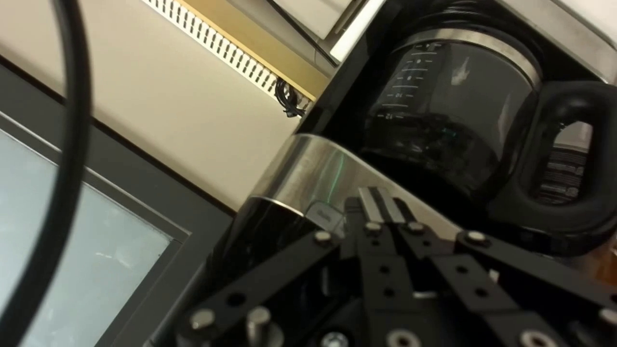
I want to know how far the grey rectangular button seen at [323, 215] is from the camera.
around 170 mm

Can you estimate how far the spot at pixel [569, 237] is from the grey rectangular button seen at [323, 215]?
around 150 mm

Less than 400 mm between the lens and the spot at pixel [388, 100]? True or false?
true

